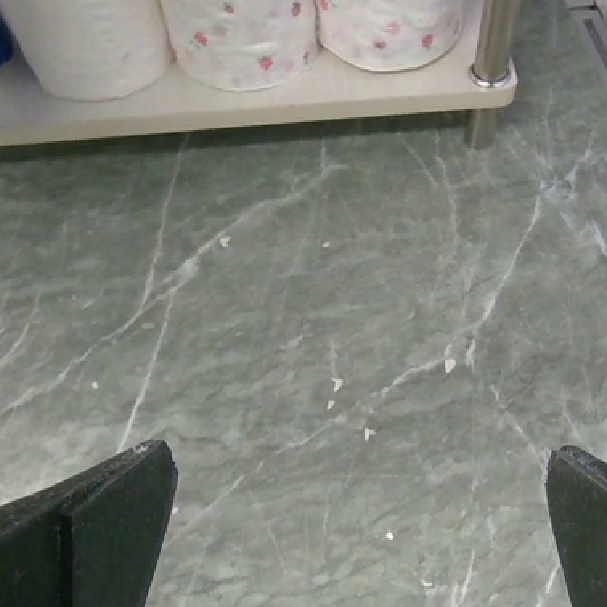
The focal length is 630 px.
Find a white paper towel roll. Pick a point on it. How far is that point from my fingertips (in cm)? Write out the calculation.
Where the fingertips would meet: at (371, 452), depth ≈ 14.9 cm
White paper towel roll: at (89, 48), depth ≈ 41.2 cm
Forward = object depth - fingertip depth = 41.2 - 14.9 = 26.3 cm
Right of the fingertips ≈ -19.2 cm
Down from the fingertips ≈ -23.6 cm
Distance = √(forward² + right² + down²) = √(26.3² + (-19.2)² + (-23.6)²) = 40.2 cm
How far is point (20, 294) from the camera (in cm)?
45.5
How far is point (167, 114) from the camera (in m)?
0.445
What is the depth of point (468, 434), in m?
0.413
